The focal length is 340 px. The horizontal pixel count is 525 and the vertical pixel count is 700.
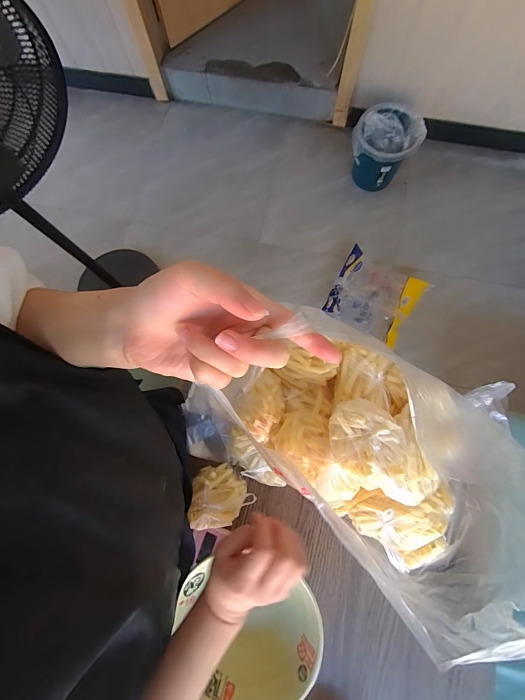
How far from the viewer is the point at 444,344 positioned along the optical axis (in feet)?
4.936

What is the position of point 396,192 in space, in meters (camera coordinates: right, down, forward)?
(0.622, -0.730, 1.580)

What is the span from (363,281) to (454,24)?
0.963 m

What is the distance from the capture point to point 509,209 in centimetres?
154.1

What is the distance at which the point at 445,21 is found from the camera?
123.9 cm

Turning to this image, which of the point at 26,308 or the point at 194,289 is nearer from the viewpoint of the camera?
the point at 194,289

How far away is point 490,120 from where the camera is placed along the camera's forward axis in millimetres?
1545

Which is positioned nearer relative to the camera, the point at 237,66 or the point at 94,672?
the point at 94,672

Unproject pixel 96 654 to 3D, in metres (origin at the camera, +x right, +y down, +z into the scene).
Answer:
(-0.101, 0.186, 0.208)

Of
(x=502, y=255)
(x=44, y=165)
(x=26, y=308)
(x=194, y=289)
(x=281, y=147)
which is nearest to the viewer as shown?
(x=194, y=289)

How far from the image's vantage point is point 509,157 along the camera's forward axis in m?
1.631

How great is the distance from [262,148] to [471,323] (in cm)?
126.4

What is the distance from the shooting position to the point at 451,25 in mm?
1250

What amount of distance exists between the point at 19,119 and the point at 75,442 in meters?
0.740

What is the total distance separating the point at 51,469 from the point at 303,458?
295 millimetres

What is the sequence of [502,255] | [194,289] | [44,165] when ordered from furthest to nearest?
[502,255] > [44,165] > [194,289]

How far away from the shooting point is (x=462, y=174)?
1.611 m

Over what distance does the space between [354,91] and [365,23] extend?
239 mm

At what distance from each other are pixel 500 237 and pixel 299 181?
0.929m

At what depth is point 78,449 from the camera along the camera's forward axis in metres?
0.255

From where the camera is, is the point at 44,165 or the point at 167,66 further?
the point at 167,66

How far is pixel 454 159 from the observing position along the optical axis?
1.638m

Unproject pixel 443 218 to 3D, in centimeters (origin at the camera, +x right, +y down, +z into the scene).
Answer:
(82.6, -60.2, 155.5)
